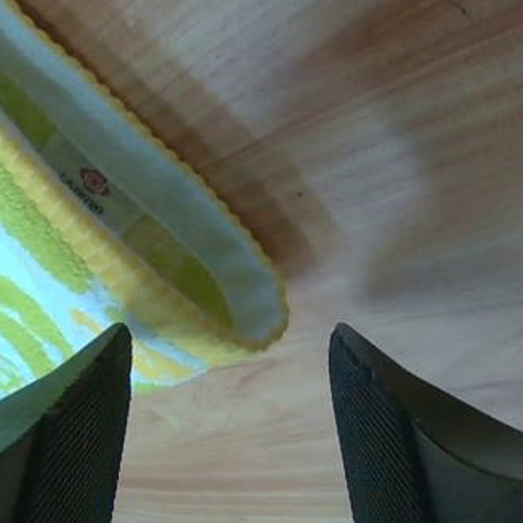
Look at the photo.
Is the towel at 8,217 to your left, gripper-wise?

yes

